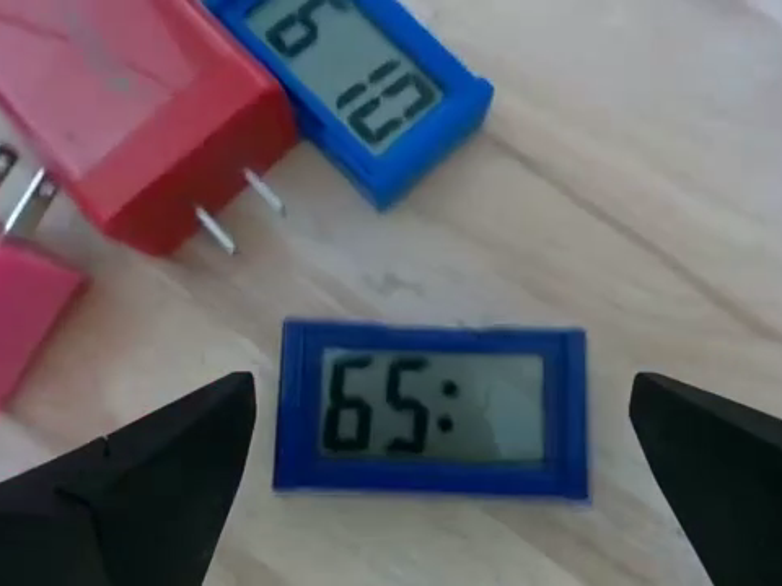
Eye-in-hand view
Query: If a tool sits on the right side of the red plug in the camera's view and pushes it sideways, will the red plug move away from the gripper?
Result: yes
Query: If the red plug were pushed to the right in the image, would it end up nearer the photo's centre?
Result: yes
